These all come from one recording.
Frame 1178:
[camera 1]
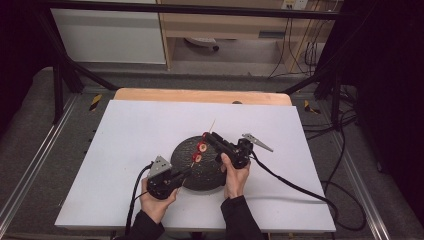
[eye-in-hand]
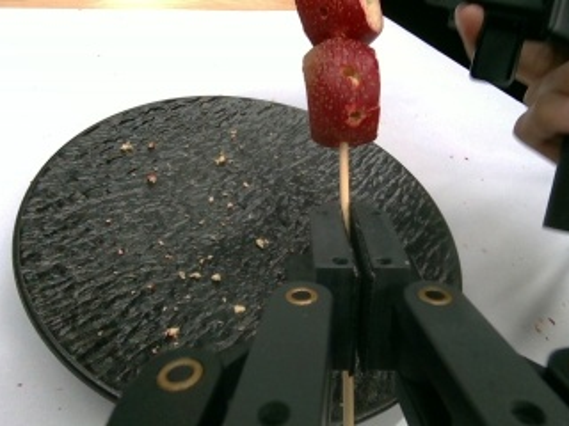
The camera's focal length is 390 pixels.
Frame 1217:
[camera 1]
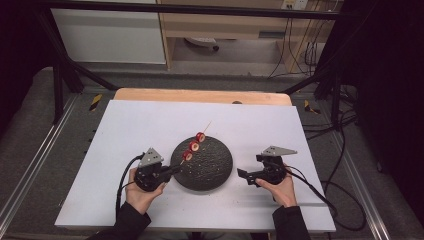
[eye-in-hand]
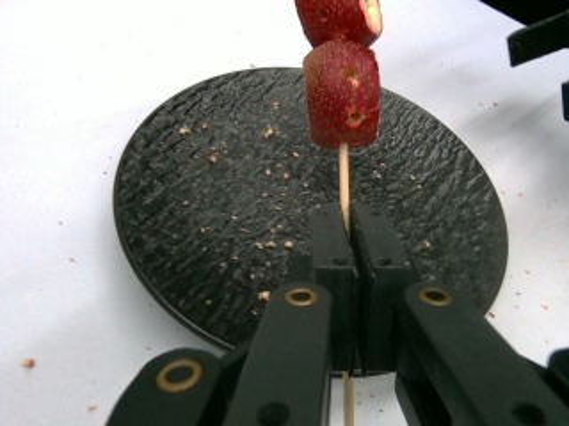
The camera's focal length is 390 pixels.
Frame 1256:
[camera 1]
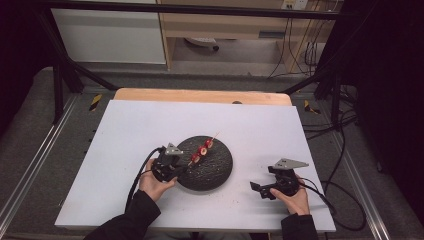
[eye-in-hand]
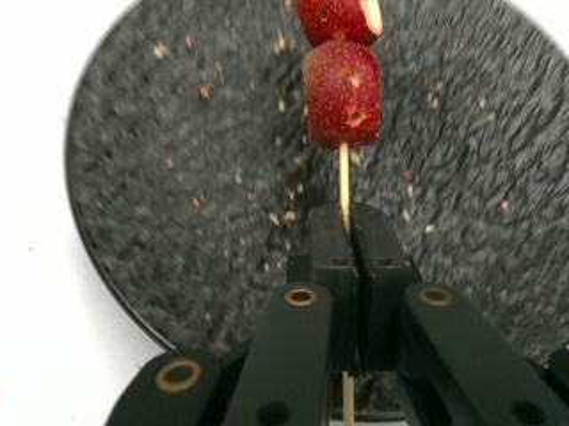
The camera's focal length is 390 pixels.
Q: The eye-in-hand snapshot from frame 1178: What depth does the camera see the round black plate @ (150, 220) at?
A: About 188 millimetres.
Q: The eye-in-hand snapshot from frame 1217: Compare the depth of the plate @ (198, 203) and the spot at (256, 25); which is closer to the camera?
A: The plate @ (198, 203).
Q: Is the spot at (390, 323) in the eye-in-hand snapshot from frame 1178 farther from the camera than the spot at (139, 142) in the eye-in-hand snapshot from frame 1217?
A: No.
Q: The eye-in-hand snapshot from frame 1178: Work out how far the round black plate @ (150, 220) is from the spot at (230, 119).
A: About 95 millimetres.
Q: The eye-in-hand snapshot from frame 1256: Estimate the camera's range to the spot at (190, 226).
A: About 133 millimetres.
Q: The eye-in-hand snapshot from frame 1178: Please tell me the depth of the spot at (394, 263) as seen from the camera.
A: About 77 millimetres.
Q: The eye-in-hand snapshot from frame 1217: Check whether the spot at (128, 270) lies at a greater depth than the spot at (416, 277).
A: Yes.
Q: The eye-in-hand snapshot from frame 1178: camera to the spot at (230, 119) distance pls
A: About 251 millimetres.
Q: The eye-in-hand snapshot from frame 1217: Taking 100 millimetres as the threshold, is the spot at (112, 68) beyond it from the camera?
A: Yes.
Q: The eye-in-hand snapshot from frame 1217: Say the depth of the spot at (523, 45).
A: About 272 millimetres.
